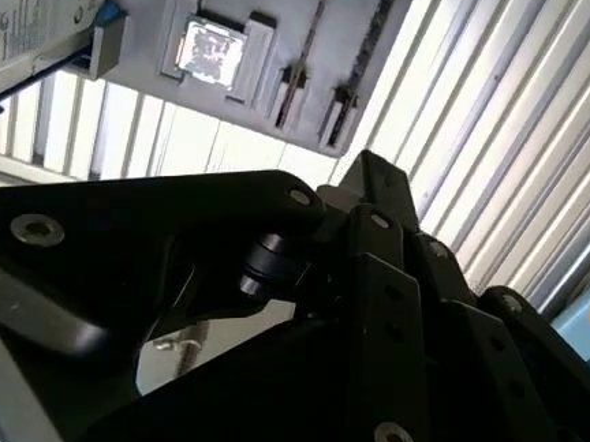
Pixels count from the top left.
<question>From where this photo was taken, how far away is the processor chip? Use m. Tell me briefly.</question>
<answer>0.329 metres from the camera.</answer>
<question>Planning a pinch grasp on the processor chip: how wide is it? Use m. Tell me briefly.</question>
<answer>Looks like 0.037 metres.</answer>
